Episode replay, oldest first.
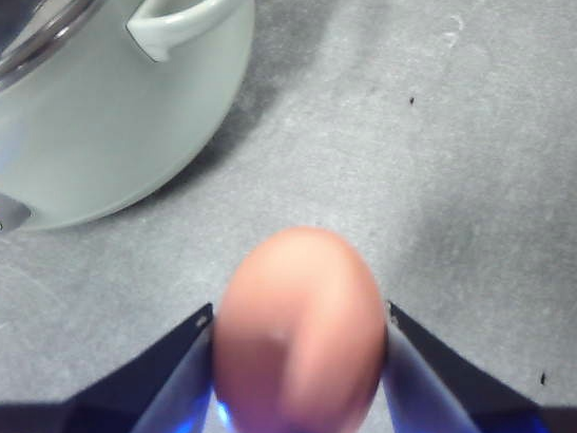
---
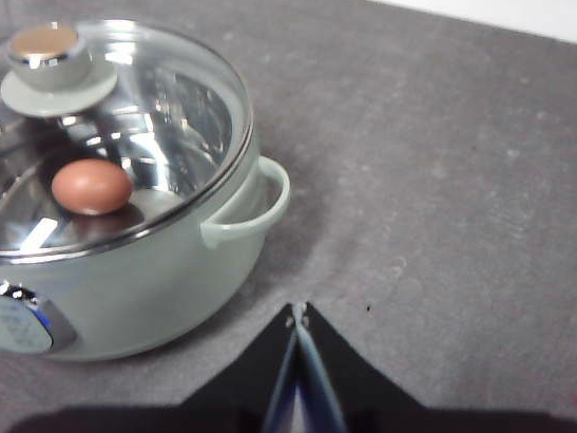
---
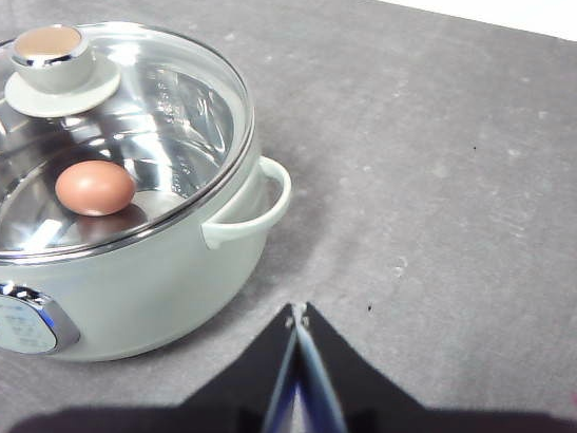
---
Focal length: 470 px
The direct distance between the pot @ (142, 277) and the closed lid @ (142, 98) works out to 19.5 cm.
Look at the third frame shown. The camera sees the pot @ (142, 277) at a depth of 28.4 cm.
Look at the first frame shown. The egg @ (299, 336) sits 9.9 cm from the camera.
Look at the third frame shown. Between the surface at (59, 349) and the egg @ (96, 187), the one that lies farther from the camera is the egg @ (96, 187).
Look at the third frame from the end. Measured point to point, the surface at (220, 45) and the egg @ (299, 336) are 18.1 cm apart.
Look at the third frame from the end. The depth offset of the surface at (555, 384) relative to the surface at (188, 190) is -6.3 cm.
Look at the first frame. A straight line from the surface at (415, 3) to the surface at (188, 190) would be 18.4 cm long.
